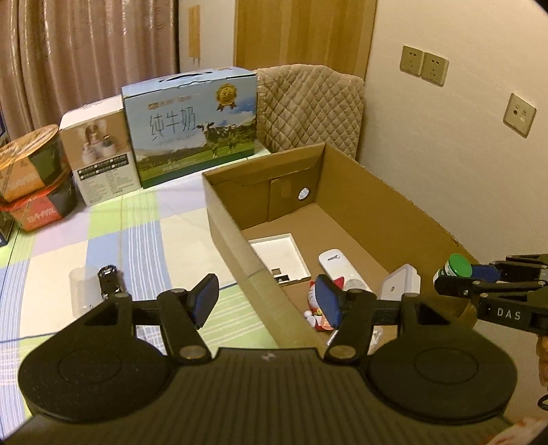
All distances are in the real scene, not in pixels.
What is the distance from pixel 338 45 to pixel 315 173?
1.758ft

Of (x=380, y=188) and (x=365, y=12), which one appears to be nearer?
(x=380, y=188)

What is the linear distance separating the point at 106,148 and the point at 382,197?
47.9 cm

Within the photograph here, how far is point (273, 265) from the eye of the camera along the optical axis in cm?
37.2

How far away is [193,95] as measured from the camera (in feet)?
1.410

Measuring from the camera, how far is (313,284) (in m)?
0.347

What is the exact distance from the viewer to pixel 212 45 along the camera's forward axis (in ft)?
2.183

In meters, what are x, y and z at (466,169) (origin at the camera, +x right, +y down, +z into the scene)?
(0.583, -0.140, 0.579)

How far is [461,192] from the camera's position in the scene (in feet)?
2.012

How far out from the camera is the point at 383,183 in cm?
32.8

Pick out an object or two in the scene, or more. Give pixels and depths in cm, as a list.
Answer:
- blue milk carton [191,126]: 47.1 cm
- white carton [99,150]: 39.2 cm

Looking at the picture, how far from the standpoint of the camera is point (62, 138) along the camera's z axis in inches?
13.07

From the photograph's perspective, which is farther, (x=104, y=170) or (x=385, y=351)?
(x=104, y=170)

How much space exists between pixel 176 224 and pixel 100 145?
0.212m

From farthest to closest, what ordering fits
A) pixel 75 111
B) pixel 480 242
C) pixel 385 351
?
pixel 480 242 → pixel 75 111 → pixel 385 351

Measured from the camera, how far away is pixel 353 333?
0.069 m

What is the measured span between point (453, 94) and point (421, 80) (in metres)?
0.119

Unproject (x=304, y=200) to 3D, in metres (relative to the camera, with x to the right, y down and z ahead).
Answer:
(0.066, -0.030, 0.464)
